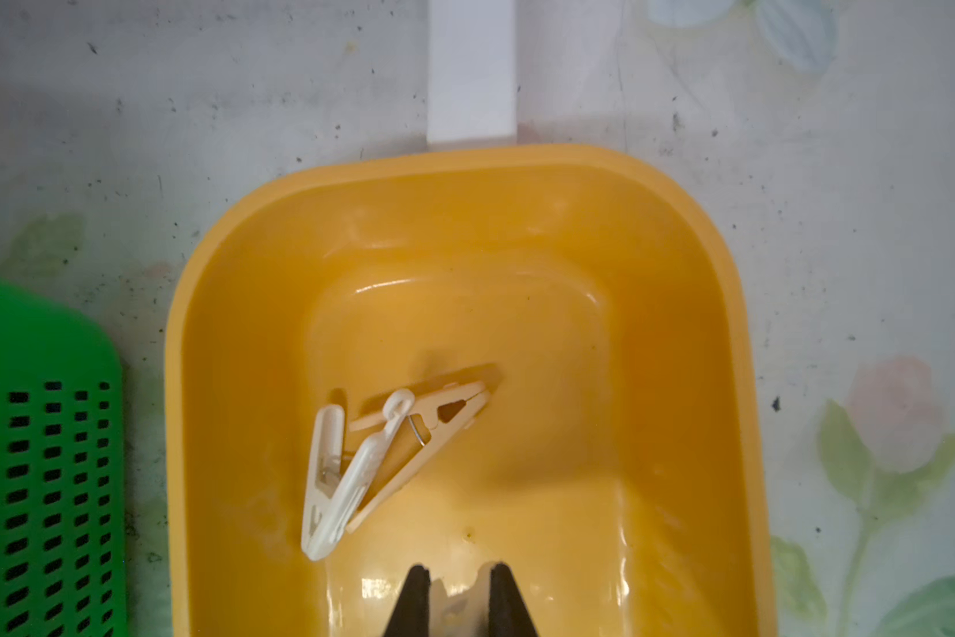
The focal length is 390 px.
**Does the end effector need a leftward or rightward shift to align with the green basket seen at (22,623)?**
Left, judging by the image.

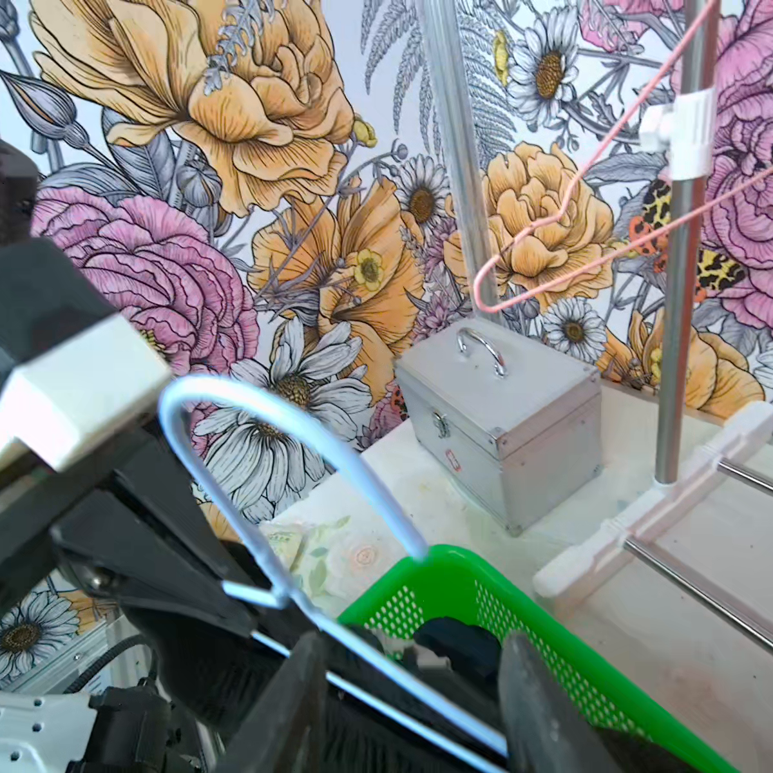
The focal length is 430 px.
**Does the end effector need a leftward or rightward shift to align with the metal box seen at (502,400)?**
Right, judging by the image.

